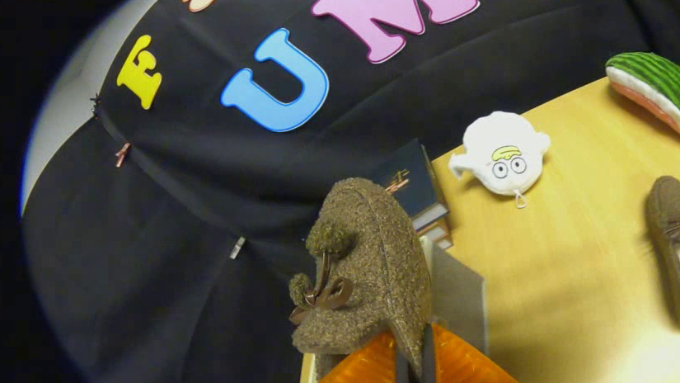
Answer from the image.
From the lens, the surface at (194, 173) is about 97.9 centimetres away.
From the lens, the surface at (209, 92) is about 77.6 centimetres away.
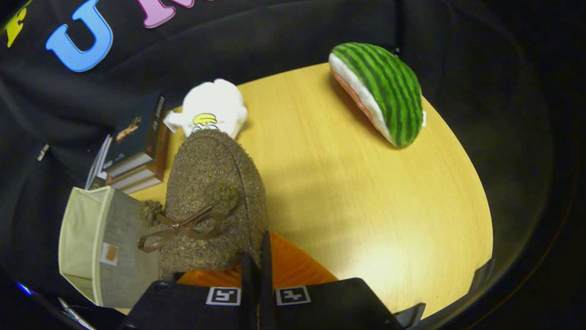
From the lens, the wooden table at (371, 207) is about 30.1 centimetres away.
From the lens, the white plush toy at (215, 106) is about 38.7 centimetres away.
